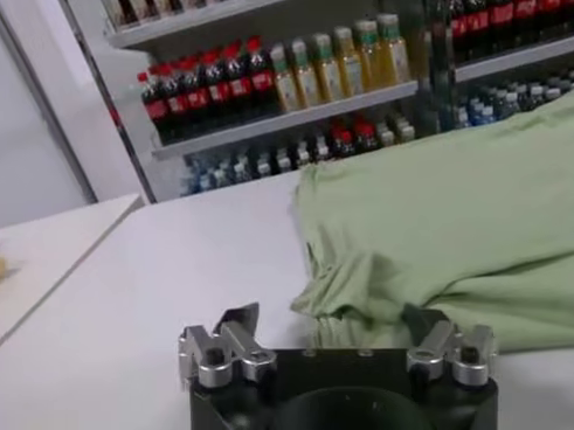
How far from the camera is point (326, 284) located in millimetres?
263

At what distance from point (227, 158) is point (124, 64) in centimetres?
47.1

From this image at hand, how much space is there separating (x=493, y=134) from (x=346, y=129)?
0.952 meters

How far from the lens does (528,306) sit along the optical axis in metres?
0.209

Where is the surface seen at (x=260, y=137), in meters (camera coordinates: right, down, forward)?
(-0.102, -0.302, 1.513)

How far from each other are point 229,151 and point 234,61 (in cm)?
40.9

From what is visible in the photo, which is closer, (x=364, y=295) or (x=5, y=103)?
(x=364, y=295)

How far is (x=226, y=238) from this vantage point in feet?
1.230

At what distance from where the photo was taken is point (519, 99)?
121.6 cm

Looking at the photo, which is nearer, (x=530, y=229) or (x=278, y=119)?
(x=530, y=229)

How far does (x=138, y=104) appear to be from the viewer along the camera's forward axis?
1335 mm

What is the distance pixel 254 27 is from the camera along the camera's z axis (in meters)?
1.435

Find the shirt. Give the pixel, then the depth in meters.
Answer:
(493, 223), 0.283 meters

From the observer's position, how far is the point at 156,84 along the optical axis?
1.246m

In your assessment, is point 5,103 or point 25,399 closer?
point 25,399

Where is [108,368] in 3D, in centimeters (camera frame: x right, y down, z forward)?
(-11.5, 9.9, 25.2)

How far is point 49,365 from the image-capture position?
272mm

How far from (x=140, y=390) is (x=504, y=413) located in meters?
0.192
